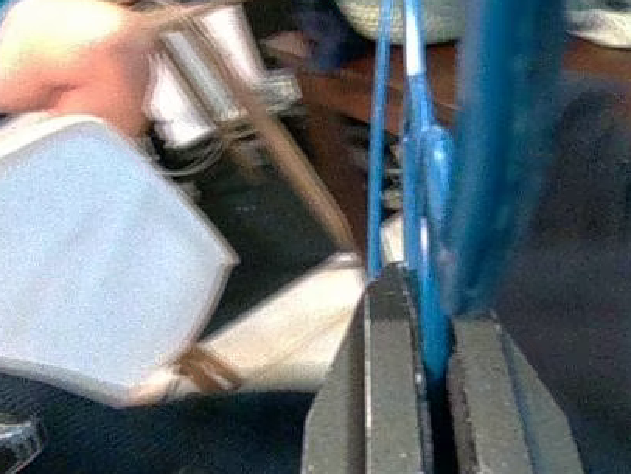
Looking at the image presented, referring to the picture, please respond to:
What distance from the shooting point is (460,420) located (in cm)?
7.3

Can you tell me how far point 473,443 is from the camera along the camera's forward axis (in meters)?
0.070

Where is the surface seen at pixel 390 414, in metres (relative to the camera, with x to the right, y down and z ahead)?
(0.009, 0.020, 0.071)

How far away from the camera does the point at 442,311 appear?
0.082 metres

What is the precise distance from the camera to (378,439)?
0.068m

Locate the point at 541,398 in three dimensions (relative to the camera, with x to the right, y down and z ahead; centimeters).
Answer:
(2.7, 1.9, 7.4)

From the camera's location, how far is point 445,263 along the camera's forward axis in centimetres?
7.5

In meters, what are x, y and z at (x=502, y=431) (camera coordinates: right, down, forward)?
(0.021, 0.022, 0.071)

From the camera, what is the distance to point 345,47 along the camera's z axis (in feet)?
2.282

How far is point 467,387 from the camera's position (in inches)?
2.91

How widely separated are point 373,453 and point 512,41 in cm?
4.5

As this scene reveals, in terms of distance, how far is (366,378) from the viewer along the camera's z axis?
77 mm

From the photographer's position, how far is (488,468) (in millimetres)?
67
